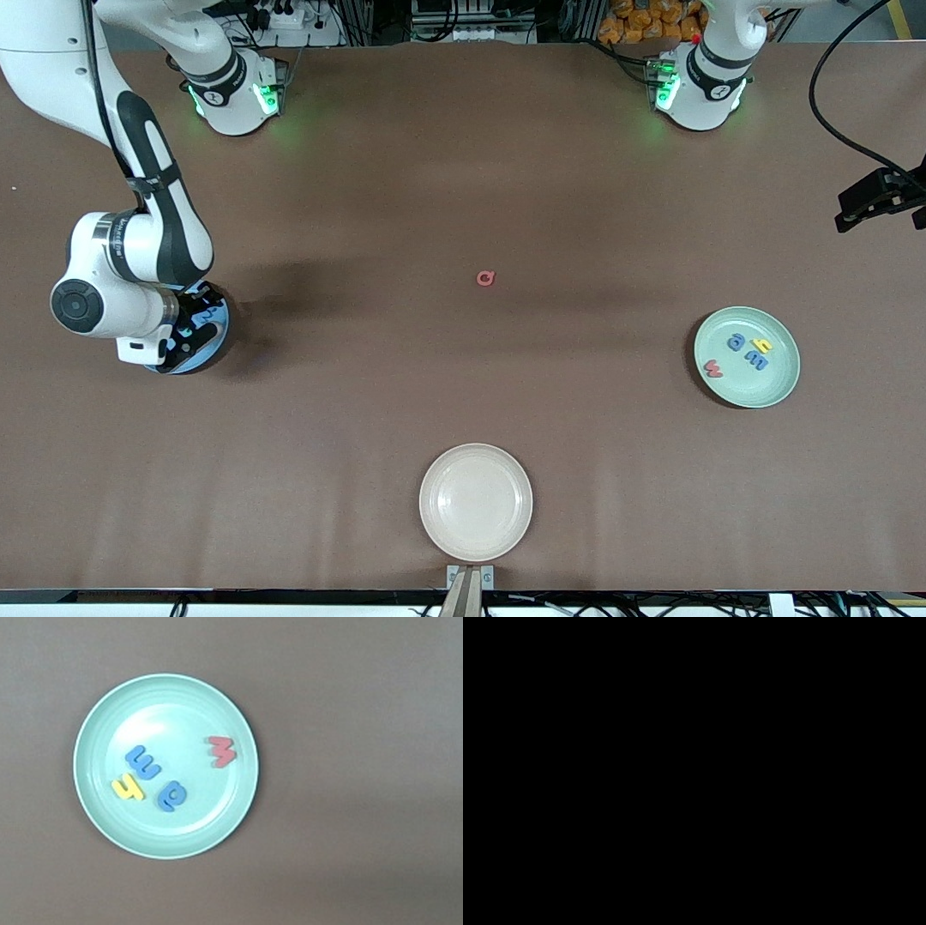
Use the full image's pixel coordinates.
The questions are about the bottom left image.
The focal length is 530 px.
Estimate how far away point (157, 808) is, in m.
0.59
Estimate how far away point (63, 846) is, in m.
0.61
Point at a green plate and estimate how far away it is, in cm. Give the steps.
Position in the image: (166, 829)
Edges: (72, 766), (258, 766)
Apparent size = 258 − 72 = 186 px
Actual size ≈ 20.0 cm
Distance = focal length × actual size ÷ apparent size = 530 × 20.0 ÷ 186 = 57.0 cm
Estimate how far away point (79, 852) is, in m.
0.61
